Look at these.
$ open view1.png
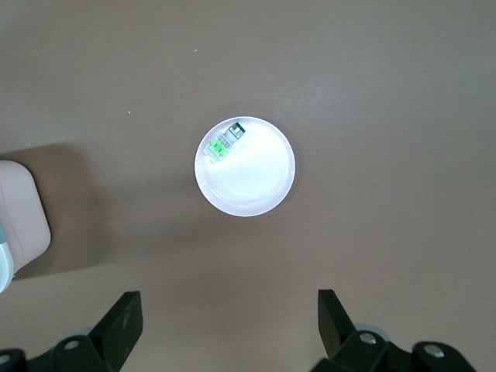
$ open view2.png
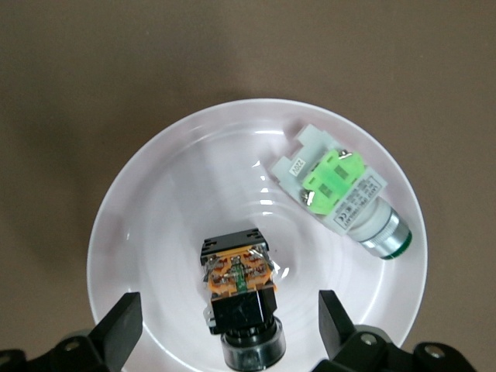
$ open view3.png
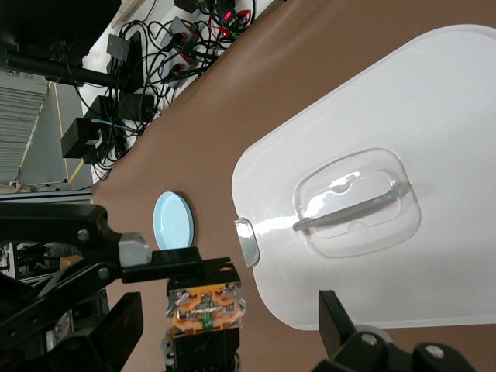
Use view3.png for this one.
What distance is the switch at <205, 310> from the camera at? 7.1 inches or so.
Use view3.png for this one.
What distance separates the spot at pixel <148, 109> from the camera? I'd say 35.6 inches.
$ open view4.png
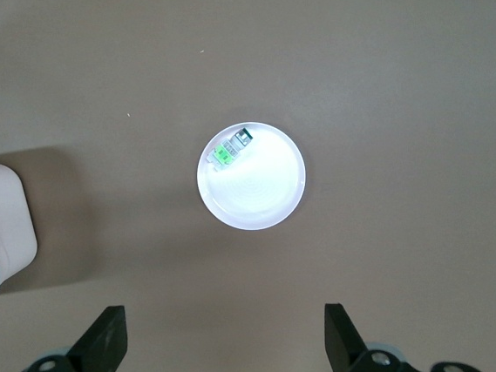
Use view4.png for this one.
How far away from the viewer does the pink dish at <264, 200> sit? Roughly 23.2 inches from the viewpoint.
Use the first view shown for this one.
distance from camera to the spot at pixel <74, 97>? Depth: 21.9 inches.
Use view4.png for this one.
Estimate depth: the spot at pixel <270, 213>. Maybe 23.3 inches.
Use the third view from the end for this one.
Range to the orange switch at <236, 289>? About 5.8 inches.
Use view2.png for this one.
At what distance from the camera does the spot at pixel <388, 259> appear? 6.9 inches or so.
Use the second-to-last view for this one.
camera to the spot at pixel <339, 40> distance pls Depth: 18.3 inches.
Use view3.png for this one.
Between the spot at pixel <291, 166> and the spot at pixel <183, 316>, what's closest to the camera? The spot at pixel <183, 316>, by the look of it.
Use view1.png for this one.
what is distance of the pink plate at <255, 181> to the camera 22.3 inches.
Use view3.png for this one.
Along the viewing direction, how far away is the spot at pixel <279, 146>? Roughly 14.4 inches from the viewpoint.
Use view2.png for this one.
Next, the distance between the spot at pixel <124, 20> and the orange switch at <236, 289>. roughly 5.8 inches
